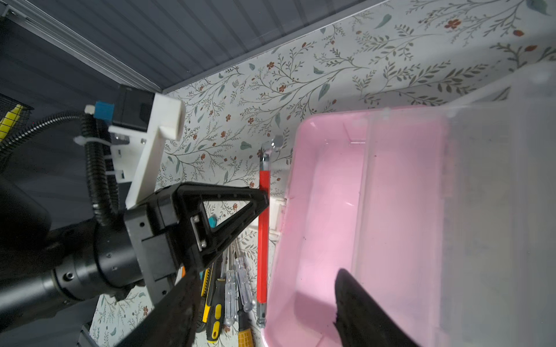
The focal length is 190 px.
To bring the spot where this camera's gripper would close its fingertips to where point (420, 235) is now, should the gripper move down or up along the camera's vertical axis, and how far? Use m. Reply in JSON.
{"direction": "down", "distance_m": 0.021}

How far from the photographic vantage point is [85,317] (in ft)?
1.886

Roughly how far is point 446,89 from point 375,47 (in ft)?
0.407

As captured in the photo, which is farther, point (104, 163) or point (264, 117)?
point (264, 117)

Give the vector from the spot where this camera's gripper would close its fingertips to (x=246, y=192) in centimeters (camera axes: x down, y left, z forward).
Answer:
(-3.0, 1.9, 8.6)

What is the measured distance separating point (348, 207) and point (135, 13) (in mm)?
616

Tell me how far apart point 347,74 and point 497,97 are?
18.3 cm

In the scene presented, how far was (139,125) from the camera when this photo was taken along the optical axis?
0.148m

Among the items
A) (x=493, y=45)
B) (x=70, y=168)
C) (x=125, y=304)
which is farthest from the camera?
(x=70, y=168)

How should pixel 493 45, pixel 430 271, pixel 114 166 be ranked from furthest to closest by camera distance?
pixel 493 45 → pixel 430 271 → pixel 114 166

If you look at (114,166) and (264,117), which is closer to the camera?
(114,166)

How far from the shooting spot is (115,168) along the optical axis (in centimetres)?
15.5

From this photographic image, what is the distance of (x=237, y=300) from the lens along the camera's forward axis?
0.327 m

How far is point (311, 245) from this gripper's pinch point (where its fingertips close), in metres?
0.205

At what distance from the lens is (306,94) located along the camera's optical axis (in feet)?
1.188

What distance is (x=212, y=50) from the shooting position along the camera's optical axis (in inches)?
21.26

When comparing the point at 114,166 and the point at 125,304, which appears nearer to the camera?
the point at 114,166

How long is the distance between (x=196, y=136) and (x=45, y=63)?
448 millimetres

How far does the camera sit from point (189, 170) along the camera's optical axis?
0.493 m

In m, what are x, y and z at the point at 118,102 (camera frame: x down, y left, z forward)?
(-0.047, 0.111, 0.144)

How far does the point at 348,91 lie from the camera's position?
319mm

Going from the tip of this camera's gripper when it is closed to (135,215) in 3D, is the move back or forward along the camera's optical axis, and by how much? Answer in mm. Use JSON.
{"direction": "forward", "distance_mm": 29}

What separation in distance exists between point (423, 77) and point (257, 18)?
354mm

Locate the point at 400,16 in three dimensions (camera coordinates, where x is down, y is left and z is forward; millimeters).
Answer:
(-225, -209, 305)

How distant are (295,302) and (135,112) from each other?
0.285 m

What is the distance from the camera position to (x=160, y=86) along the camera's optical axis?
2.401ft

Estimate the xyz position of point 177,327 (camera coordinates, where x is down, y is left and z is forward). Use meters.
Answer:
(0.055, 0.033, 0.072)
